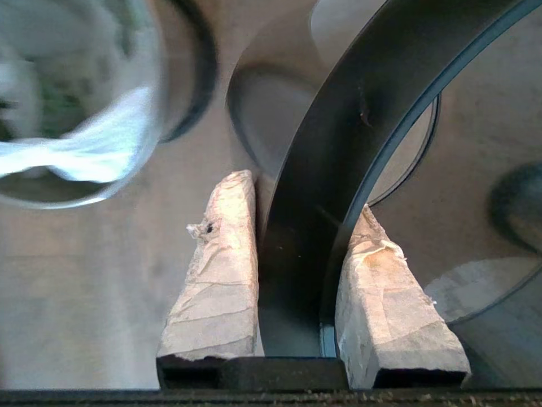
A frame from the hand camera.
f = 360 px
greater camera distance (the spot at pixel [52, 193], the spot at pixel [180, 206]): the spot at pixel [180, 206]
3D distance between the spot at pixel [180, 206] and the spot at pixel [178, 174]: 56 millimeters
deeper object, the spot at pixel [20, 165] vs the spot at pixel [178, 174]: the spot at pixel [178, 174]
